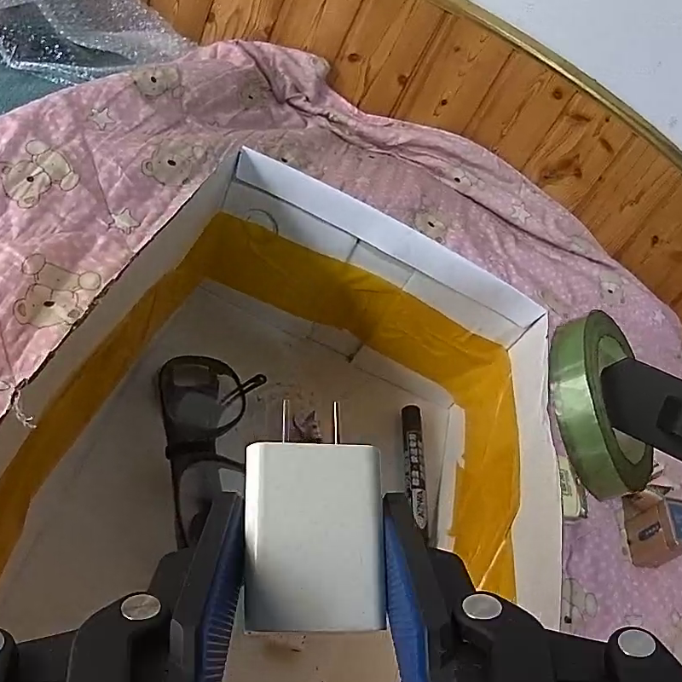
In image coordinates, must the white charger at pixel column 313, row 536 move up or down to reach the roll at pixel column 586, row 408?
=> Up.
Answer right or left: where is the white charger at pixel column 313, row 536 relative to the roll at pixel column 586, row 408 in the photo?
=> Left.
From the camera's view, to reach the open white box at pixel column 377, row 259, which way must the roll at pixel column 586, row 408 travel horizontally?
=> Left.
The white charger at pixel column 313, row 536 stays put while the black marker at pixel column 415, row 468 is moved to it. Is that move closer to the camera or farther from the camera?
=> Closer.
